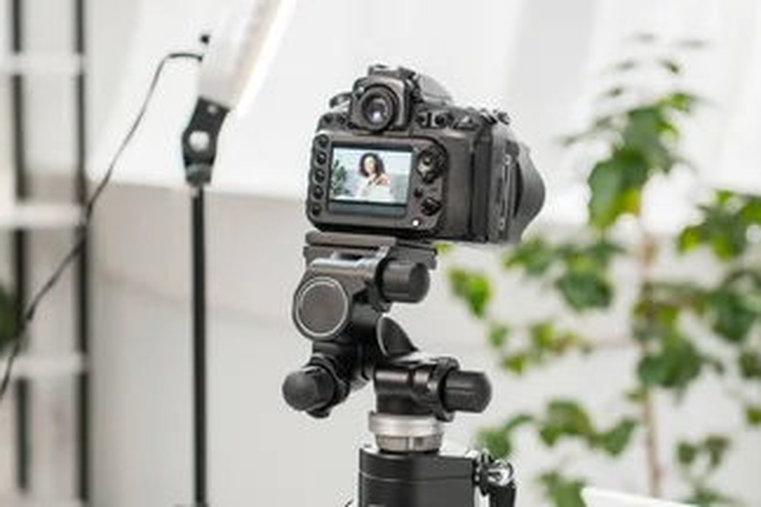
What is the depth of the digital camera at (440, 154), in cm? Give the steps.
Edges: (307, 178), (543, 179)
Real size: about 19.4 cm
Size in pixels = sqrt((543 - 307)^2 + (179 - 178)^2) = 236 px
Focal length: about 1820 px
Distance from the camera = focal length * real size / size in pixels = 1820 * 19.4 / 236 = 149.6 cm
